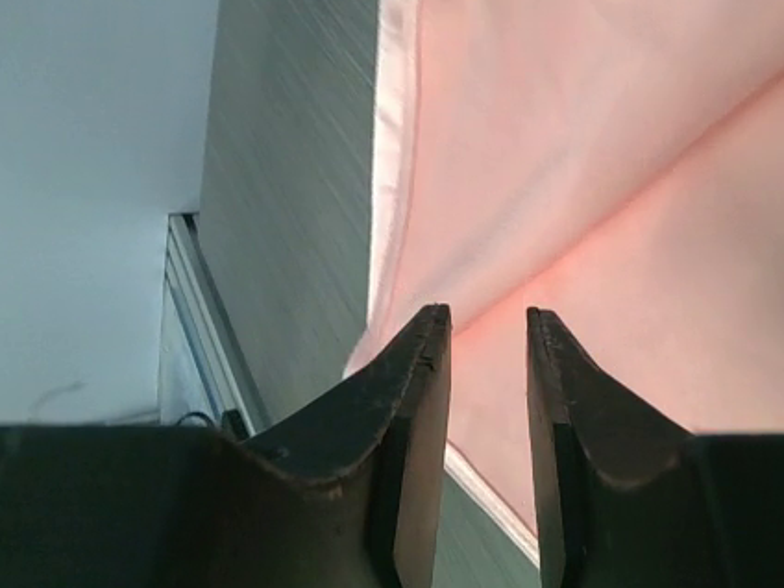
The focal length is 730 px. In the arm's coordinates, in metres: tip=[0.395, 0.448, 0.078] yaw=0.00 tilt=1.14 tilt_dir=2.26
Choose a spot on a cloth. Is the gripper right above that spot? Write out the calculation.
Cloth: pixel (731, 69)
Where the gripper would land: (669, 293)
Error right in the picture ≈ 0.019 m
Error up in the picture ≈ 0.054 m
Picture right, in the arm's axes = (cos(yaw), sin(yaw)) = (cos(0.00), sin(0.00)) = (1.000, 0.000)
Picture up, in the arm's axes = (-sin(yaw), cos(yaw)) = (0.000, 1.000)
Move = error right × picture right + error up × picture up = 0.019 × (1.000, 0.000) + 0.054 × (0.000, 1.000) = (0.019, 0.054) m
New position = tip + move = (0.395, 0.448) + (0.019, 0.054) = (0.414, 0.502) m
Distance to move = √(0.019² + 0.054²) = 0.057 m
Lined up (within 0.02 m)? 0.057 ≥ 0.02, so no
